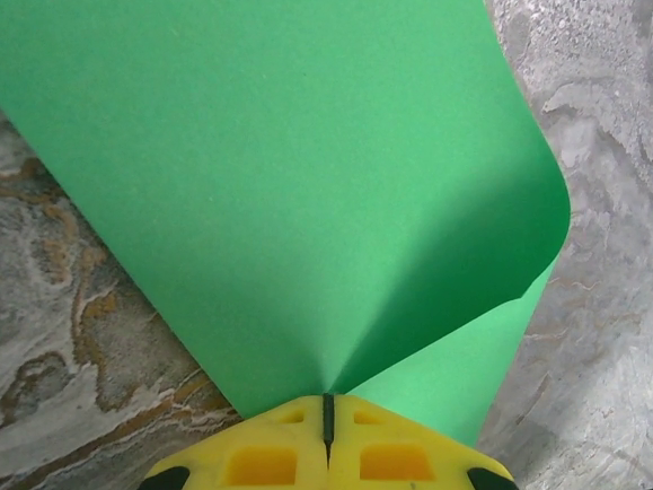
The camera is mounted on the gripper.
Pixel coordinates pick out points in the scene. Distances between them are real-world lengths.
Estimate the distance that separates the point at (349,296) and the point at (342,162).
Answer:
It's about 2.9 cm.
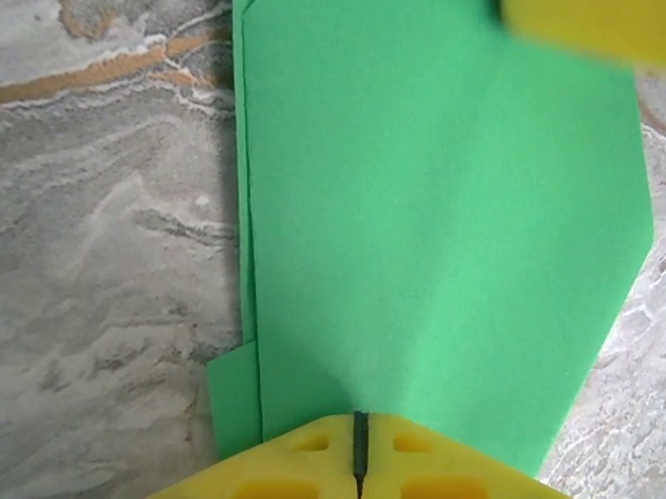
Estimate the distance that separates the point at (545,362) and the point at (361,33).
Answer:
It's about 7.8 cm.
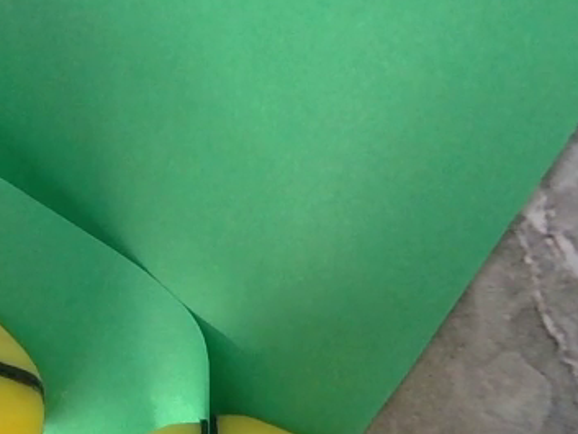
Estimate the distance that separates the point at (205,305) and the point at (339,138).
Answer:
It's about 3.1 cm.
